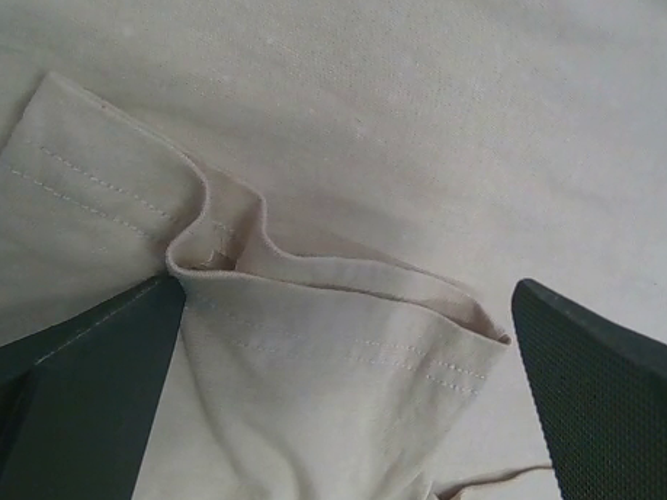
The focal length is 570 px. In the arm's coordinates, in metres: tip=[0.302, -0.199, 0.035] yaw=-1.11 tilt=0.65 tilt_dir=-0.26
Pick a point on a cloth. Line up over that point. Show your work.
Cloth: pixel (488, 79)
Spot straight below the gripper: (316, 266)
Gap right in the image ≈ 0.056 m
Gap up in the image ≈ 0.048 m
Image right, in the arm's axes = (cos(yaw), sin(yaw)) = (cos(-1.11), sin(-1.11)) = (0.445, -0.896)
Image up, in the arm's axes = (-sin(yaw), cos(yaw)) = (0.896, 0.445)
Move = gap right × image right + gap up × image up = 0.056 × (0.445, -0.896) + 0.048 × (0.896, 0.445) = (0.068, -0.029) m
New position = tip + move = (0.302, -0.199) + (0.068, -0.029) = (0.370, -0.228) m
Distance to move = √(0.068² + (-0.029)²) = 0.074 m
Lined up before moving (within 0.02 m)? 0.074 ≥ 0.02, so no
